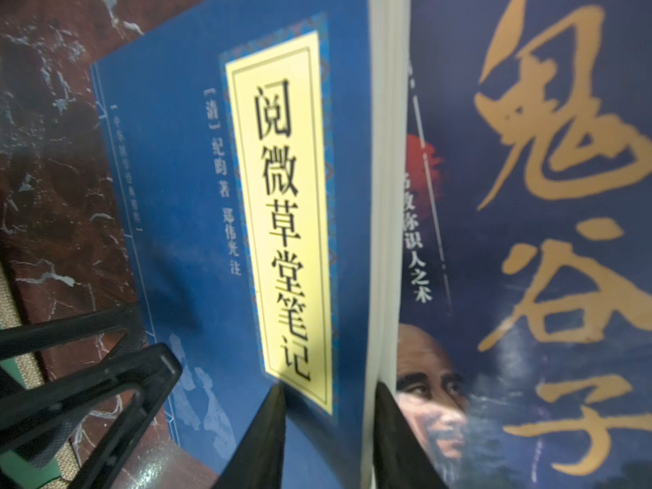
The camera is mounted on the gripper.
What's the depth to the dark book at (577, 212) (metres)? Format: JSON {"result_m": 0.069}
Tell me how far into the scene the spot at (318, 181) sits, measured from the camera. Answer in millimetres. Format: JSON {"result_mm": 74}
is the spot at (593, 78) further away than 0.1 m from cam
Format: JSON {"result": false}
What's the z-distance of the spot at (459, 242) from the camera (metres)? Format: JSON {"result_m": 0.081}
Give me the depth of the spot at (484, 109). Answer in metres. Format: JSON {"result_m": 0.070}
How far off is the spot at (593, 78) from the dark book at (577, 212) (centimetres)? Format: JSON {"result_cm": 2.9}
